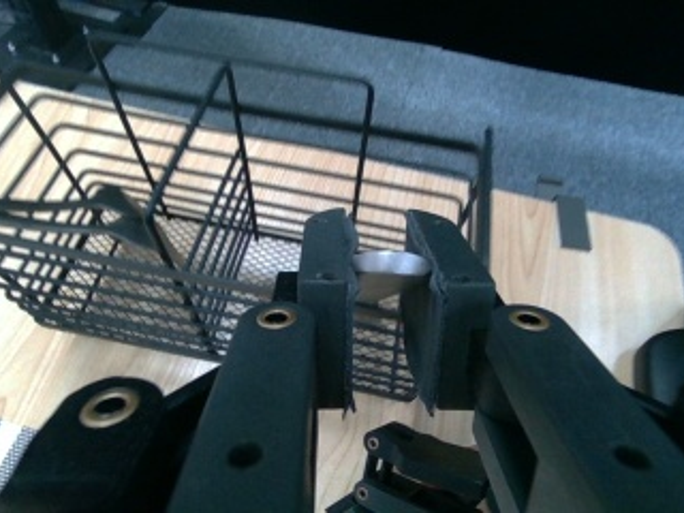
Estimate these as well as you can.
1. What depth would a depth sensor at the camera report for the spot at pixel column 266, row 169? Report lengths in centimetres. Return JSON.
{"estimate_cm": 33.1}
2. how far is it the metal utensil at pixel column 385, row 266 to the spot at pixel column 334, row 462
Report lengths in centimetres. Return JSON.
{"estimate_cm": 18.0}
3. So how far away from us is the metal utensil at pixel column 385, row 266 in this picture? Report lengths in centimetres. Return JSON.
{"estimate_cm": 9.4}
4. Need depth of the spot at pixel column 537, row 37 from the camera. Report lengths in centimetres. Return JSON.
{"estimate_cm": 89.3}
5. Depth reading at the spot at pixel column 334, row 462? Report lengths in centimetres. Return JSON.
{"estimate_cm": 24.0}
